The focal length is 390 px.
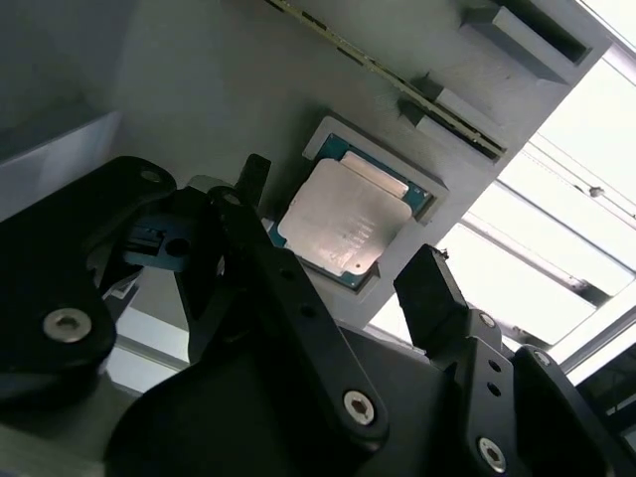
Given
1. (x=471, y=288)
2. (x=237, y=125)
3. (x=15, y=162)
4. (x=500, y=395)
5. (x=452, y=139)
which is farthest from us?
(x=471, y=288)

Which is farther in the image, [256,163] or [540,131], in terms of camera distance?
[540,131]

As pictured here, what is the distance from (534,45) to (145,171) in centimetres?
11.7

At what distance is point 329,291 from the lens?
0.623 ft

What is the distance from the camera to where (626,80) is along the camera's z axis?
14.9 centimetres

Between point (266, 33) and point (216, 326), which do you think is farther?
point (266, 33)

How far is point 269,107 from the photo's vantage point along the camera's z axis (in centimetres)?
14.9

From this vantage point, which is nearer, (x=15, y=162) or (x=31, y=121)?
(x=15, y=162)

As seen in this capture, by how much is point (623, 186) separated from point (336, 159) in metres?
0.130

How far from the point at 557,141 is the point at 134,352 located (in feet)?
0.777

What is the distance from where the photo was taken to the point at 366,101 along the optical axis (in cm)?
14.7

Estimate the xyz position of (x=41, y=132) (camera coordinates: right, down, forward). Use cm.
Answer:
(-8.4, -3.2, 11.8)

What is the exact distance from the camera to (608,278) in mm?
195

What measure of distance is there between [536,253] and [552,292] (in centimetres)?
2.7

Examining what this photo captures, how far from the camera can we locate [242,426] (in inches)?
2.38

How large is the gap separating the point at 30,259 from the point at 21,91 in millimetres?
121

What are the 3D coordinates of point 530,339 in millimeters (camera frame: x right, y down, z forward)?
(118, 57, 215)

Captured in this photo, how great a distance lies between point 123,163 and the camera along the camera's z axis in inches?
3.90

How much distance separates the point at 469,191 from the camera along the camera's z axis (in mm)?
164

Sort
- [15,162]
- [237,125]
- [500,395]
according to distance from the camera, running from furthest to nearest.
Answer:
[237,125] > [15,162] > [500,395]

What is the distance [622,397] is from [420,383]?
1677mm

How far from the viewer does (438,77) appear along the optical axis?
142mm

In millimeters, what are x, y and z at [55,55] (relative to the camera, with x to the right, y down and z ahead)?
(-94, -66, 140)
